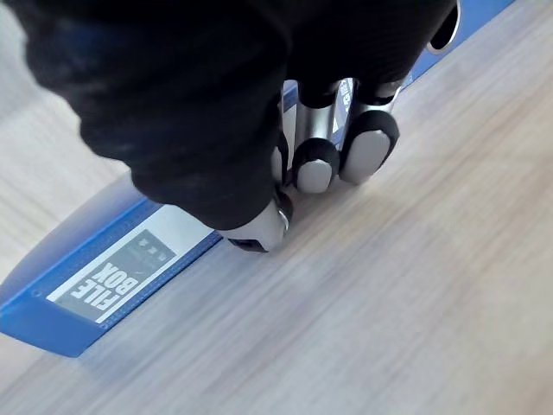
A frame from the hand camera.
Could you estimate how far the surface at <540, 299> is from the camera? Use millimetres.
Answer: 71
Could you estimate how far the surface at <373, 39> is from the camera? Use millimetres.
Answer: 63
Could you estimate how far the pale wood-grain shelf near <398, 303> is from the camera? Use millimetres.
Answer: 91
